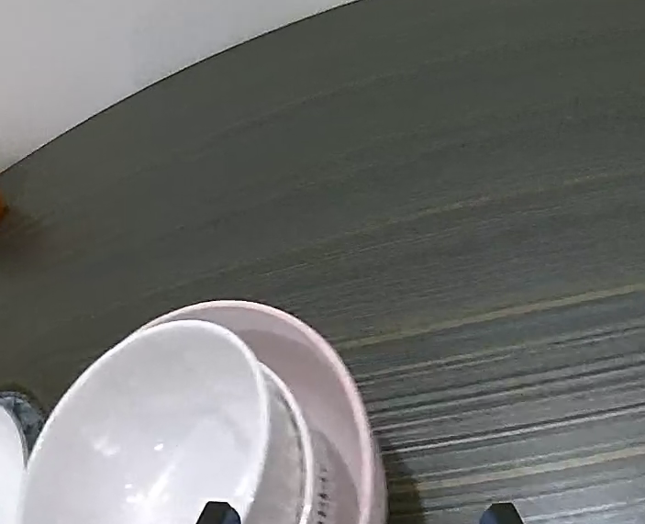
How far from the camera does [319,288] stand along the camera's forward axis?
0.999 feet

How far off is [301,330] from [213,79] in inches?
15.58

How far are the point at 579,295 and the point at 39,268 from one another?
42.7cm

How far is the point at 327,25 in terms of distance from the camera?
0.493 meters

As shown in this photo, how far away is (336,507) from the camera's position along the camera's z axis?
154 millimetres

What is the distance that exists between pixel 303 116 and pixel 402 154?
10.3 centimetres

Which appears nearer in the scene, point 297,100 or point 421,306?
point 421,306

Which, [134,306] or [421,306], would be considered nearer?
[421,306]

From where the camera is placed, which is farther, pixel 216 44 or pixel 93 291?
pixel 216 44

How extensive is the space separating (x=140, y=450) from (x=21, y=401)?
6.72 inches

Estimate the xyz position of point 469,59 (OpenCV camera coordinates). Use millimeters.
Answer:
(101, -148, 379)

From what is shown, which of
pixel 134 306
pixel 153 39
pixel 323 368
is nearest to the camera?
pixel 323 368

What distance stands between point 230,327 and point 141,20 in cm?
43.9

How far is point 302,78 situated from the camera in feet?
1.469

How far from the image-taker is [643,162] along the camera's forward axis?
26.9cm

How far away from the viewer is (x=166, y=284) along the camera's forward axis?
0.362 m

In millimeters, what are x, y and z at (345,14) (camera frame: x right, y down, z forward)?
(18, -233, 494)

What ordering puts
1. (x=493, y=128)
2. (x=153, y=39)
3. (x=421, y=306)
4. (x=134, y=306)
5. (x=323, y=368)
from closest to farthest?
(x=323, y=368), (x=421, y=306), (x=493, y=128), (x=134, y=306), (x=153, y=39)

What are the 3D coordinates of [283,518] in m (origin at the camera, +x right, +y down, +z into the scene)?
(-0.011, 0.068, 0.140)

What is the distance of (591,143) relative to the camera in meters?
0.291

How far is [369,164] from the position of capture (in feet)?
1.144

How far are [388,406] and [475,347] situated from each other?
48mm

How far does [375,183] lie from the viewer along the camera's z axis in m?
0.336
